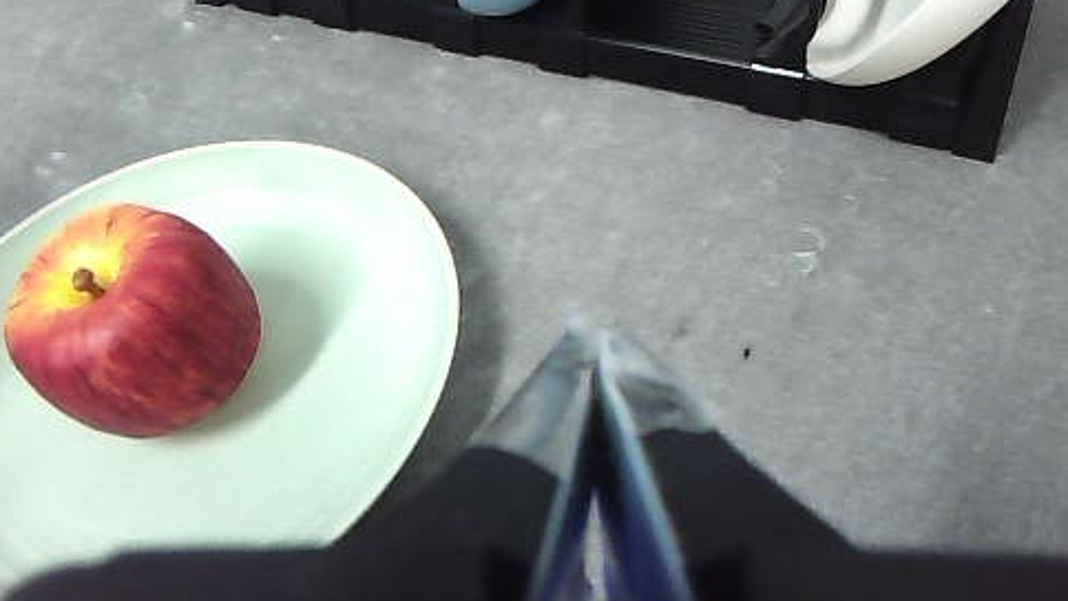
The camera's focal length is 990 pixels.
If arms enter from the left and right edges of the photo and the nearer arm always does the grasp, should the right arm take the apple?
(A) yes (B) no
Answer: B
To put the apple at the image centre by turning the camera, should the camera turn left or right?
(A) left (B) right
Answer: A
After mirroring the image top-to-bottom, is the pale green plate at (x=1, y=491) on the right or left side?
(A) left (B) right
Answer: A
